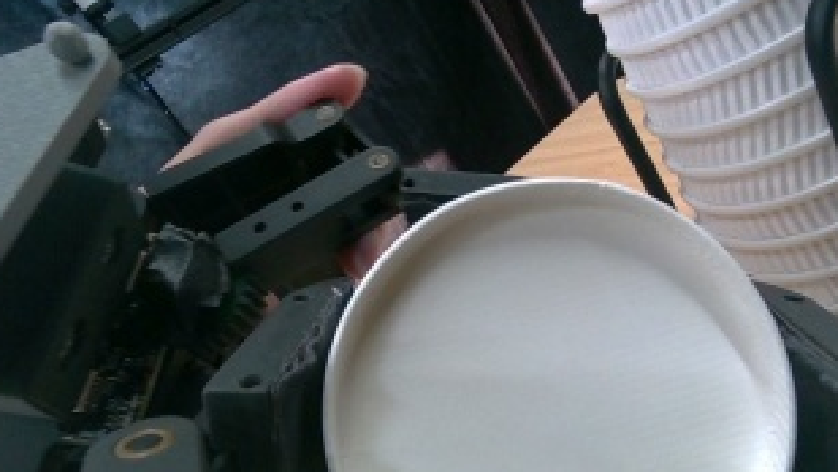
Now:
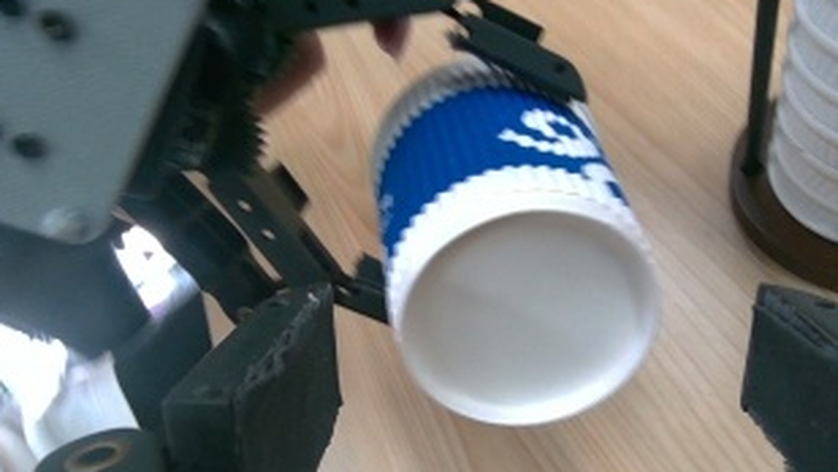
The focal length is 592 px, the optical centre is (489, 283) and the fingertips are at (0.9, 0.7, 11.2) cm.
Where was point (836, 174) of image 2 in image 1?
[794, 278]
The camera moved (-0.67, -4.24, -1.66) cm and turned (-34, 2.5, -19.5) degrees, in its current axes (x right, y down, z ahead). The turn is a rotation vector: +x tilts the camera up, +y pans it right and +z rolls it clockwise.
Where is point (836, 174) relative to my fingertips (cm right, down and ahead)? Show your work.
Match in image 1: (794, 278)
Lens distortion: small
Without the rotation = (794, 278) rotated by (34, -2.5, 19.5) degrees = (849, 15)
Shift in y = 15 - 174 = -159 px
Pixels from centre = 15 - 283 = -268 px
Depth = (focal length × move down - pixels from centre × move ahead) / shift = (592 × (-4.24) - (-268) × (-1.66)) / (-159) = (-2510.08 - 444.88) / (-159) = -2954.96 / (-159) = 18.6 cm
Right of the camera = (x - centre x) × depth / focal length = (836 - 489) × 18.6 / 592 = 10.9 cm
Down from the camera = (y - centre y) × depth / focal length = (174 - 283) × 18.6 / 592 = -3.4 cm
From the fingertips = (right, down, depth) - fingertips = (10.9, -3.4, 18.6) - (0.9, 0.7, 11.2) = (10.0, -4.1, 7.4) cm
Is that point where the fingertips would close? no
